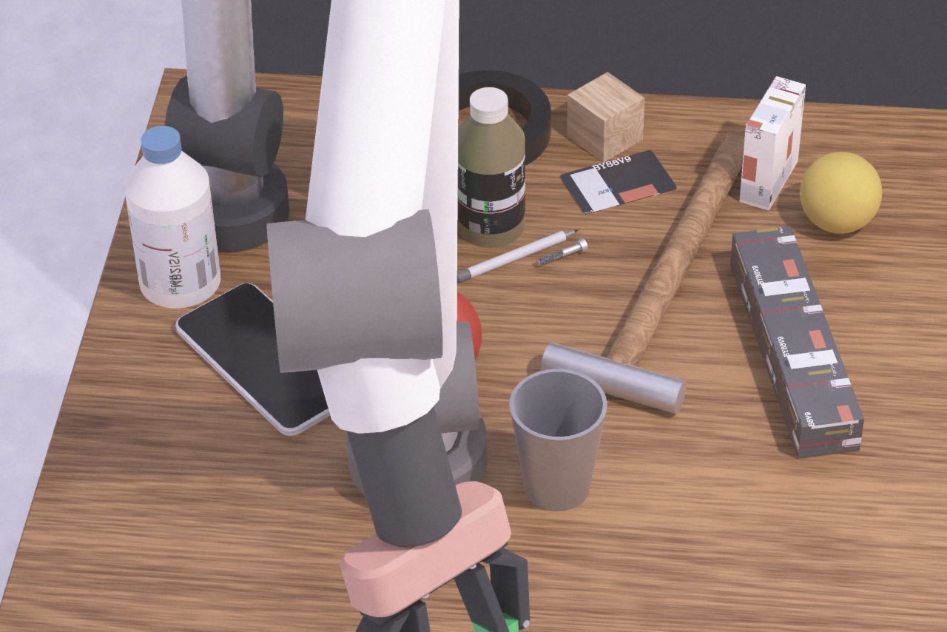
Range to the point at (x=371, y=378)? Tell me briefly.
Estimated at 1.28 m.
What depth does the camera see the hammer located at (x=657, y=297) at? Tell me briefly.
About 1.92 m from the camera.
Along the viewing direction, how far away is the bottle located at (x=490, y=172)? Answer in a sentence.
It's 1.94 m away.
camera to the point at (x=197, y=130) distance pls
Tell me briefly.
1.93 m.
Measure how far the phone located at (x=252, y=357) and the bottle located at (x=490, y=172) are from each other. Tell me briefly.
Just about 0.24 m.
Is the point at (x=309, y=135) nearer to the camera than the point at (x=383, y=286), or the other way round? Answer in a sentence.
The point at (x=383, y=286) is in front.
